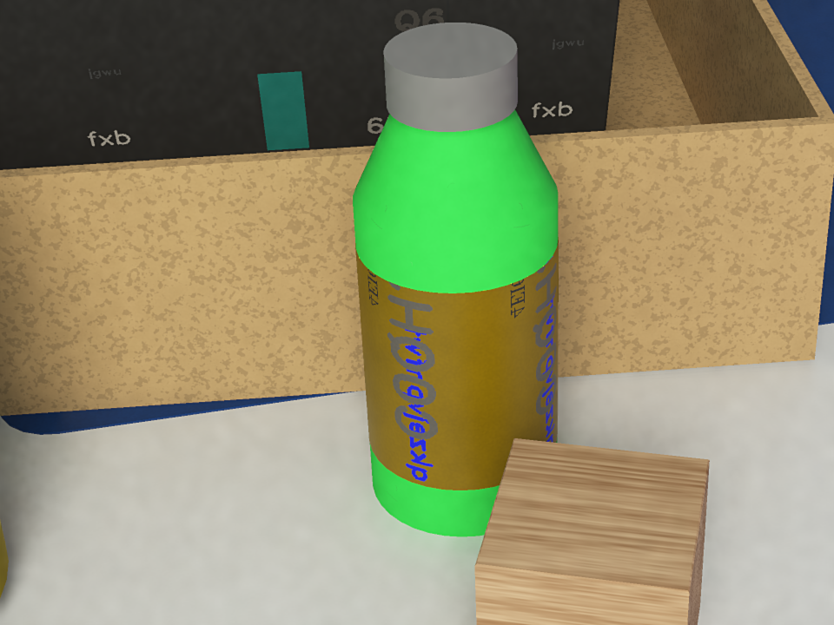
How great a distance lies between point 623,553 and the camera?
359 mm

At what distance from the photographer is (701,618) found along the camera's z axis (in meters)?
0.405

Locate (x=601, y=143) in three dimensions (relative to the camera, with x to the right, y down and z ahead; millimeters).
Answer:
(48, -44, 448)

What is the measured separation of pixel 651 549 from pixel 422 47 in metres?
0.123

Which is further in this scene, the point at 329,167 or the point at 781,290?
the point at 781,290

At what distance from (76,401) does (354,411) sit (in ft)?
0.256

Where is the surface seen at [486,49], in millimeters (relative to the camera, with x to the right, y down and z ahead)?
(15, -59, 386)

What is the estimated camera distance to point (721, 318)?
48.0 centimetres

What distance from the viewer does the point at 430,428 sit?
0.416m

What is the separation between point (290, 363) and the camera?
0.480 m

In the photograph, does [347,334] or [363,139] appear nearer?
[347,334]

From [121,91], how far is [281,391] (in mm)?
120

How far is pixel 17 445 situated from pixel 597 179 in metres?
0.173

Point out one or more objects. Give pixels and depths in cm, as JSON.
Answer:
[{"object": "block", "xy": [593, 538], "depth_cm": 36.3}]

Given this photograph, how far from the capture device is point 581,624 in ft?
1.182

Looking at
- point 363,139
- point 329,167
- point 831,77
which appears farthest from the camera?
point 831,77

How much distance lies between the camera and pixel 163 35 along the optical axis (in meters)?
0.521

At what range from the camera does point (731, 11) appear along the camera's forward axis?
1.794ft
